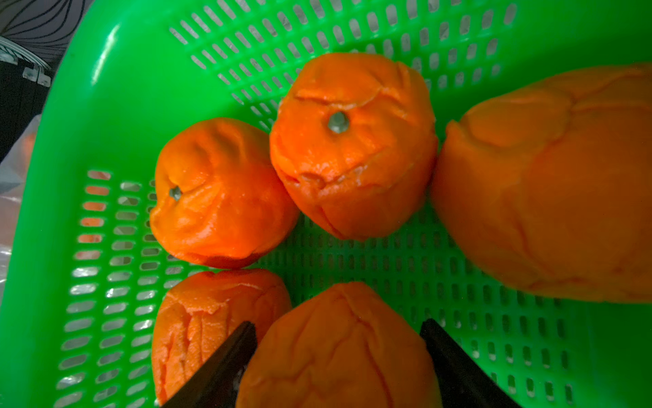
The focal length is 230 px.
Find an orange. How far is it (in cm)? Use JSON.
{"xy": [354, 139], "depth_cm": 7.5}
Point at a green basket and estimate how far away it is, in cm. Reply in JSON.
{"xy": [166, 64], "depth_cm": 11.6}
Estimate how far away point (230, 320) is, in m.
0.095
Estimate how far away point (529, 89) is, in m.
0.067
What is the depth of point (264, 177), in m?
0.106
